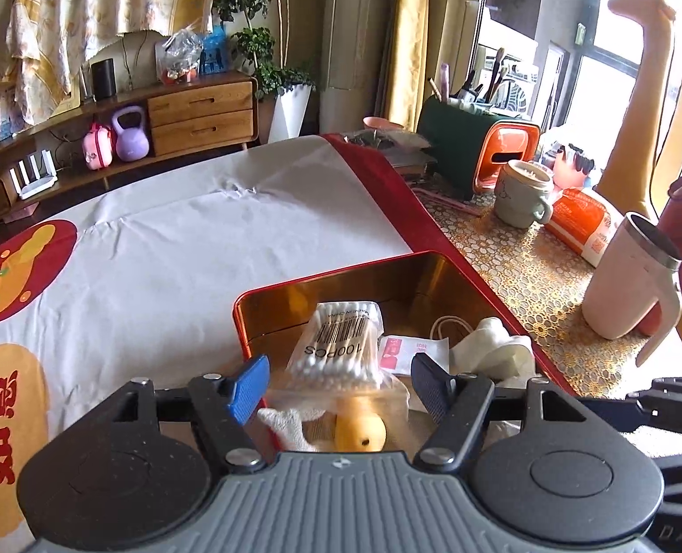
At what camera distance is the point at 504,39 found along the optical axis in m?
1.316

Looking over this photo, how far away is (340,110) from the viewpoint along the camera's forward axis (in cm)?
154.9

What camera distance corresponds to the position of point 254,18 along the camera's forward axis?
47.36 inches

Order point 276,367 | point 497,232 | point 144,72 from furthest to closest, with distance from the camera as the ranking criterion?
point 144,72 → point 497,232 → point 276,367

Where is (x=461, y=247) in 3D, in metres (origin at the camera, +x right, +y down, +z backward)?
(0.149, -0.036, -0.389)

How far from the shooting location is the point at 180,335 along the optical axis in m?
0.257

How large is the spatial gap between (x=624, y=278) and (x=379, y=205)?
0.299 metres

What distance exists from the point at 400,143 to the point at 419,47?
1.175m

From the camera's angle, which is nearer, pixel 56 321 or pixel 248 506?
pixel 248 506

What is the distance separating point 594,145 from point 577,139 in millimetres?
170

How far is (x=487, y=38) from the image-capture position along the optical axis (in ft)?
4.156

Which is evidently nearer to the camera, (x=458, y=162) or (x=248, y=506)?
(x=248, y=506)

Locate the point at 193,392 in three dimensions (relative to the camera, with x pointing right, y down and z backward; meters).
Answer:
(-0.041, 0.033, -0.082)

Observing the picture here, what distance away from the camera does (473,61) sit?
48.39 inches

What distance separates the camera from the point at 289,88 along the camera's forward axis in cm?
137.5

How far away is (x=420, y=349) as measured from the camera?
0.210 m

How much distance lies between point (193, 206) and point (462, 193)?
0.397 m

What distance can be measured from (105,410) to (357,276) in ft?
0.684

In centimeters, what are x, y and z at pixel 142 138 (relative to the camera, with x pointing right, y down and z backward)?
(-88.9, -62.2, -119.2)

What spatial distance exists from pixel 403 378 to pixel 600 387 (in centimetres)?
23.4

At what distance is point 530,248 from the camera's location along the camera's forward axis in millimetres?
407

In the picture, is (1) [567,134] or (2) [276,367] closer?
(2) [276,367]

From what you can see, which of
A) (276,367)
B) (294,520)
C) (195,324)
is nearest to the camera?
(294,520)
